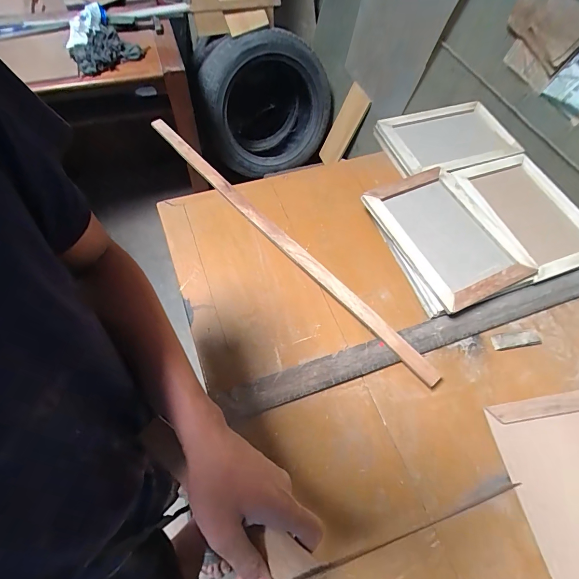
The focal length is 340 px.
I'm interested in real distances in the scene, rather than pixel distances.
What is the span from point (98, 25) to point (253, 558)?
53.12 inches

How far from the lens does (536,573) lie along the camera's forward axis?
458 mm

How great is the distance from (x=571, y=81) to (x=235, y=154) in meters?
1.166

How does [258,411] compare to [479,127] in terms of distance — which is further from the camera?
[479,127]

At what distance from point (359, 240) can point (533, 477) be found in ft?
1.619

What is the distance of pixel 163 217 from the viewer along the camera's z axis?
2.305ft

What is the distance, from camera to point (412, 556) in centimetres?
46.0

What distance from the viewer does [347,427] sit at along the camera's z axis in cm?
54.1

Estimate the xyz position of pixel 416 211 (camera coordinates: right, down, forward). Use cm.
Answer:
(26.3, -16.1, 70.6)

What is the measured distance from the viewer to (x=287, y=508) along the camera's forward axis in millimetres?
278

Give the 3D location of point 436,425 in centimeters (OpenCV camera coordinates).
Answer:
(23.6, 21.7, 54.6)

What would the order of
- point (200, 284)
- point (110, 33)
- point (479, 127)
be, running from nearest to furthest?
point (200, 284)
point (479, 127)
point (110, 33)

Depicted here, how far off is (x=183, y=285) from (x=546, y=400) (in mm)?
650

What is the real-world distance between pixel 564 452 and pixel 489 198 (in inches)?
20.97

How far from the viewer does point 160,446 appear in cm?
33.5

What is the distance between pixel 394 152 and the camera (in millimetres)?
785

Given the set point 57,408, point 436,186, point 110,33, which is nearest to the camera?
point 57,408

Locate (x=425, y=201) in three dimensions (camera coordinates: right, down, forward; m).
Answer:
(0.286, -0.185, 0.715)

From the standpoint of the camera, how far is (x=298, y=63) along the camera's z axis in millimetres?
1333

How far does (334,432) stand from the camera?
535mm

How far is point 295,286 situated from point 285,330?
0.306 feet

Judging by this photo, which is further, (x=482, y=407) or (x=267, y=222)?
(x=267, y=222)
